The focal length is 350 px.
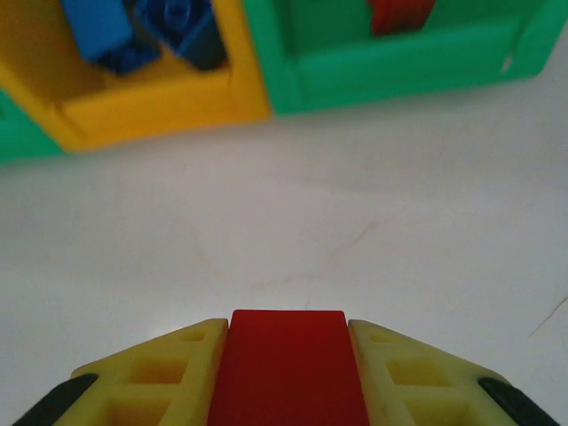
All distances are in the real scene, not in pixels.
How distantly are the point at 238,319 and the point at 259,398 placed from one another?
25 mm

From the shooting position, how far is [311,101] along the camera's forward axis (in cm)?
16.2

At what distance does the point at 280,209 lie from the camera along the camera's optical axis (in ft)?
0.682

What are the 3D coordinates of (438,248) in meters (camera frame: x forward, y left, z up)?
(0.193, -0.087, -0.020)

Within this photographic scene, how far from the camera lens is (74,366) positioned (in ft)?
0.799

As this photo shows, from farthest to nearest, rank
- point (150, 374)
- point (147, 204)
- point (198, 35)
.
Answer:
point (147, 204) > point (198, 35) > point (150, 374)

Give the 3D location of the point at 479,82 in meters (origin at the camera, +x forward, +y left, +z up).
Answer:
(0.154, -0.088, 0.058)

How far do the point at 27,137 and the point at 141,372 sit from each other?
0.597 ft

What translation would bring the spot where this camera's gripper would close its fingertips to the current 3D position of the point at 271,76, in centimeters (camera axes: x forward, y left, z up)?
(5.8, 0.6, 9.3)

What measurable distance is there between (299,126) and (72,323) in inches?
8.09

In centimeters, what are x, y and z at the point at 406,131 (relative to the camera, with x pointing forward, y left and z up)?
(19.1, -6.9, 4.5)

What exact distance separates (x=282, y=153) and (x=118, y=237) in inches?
4.81

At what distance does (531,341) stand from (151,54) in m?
0.265

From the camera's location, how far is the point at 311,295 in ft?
0.684

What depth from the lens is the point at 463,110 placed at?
0.185m

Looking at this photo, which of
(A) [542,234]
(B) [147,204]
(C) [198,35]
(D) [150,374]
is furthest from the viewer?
(B) [147,204]

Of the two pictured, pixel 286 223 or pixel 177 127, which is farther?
pixel 286 223

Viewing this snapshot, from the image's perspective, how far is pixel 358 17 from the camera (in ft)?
0.611

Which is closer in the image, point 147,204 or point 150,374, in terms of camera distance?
point 150,374

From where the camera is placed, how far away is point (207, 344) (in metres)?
0.074

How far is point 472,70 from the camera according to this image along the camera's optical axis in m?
0.150

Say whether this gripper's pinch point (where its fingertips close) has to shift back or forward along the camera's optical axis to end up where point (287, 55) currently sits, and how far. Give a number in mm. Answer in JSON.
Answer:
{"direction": "forward", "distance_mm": 52}

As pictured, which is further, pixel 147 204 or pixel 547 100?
pixel 147 204

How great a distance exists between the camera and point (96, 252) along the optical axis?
233mm

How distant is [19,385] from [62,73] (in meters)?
0.226

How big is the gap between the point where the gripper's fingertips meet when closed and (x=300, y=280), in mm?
116

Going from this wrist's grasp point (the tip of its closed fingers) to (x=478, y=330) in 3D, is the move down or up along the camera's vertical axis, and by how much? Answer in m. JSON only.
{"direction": "down", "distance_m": 0.032}
